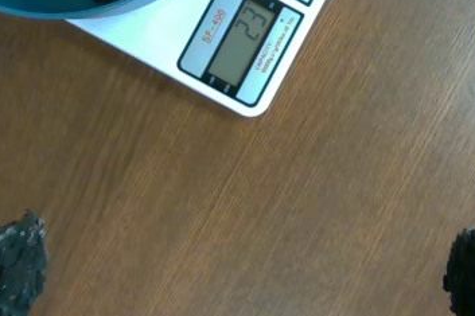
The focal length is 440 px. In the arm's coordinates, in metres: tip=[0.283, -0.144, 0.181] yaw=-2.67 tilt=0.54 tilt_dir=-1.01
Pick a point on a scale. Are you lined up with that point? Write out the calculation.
Scale: at (218, 34)
Going straight down, the gripper lands at: (267, 171)
Error right in the image: about -0.032 m
Error up in the image: about 0.086 m
Image right, in the arm's axes = (cos(yaw), sin(yaw)) = (cos(-2.67), sin(-2.67)) = (-0.891, -0.454)
Image up, in the arm's axes = (-sin(yaw), cos(yaw)) = (0.454, -0.891)
Move = error right * image right + error up * image up = -0.032 * (-0.891, -0.454) + 0.086 * (0.454, -0.891) = (0.068, -0.062) m
Goal = tip + move = (0.283, -0.144) + (0.068, -0.062) = (0.351, -0.206) m
Length of the move = sqrt(0.068^2 + (-0.062)^2) = 0.092 m
Lined up (within 0.02 m)? 0.092 >= 0.02, so no
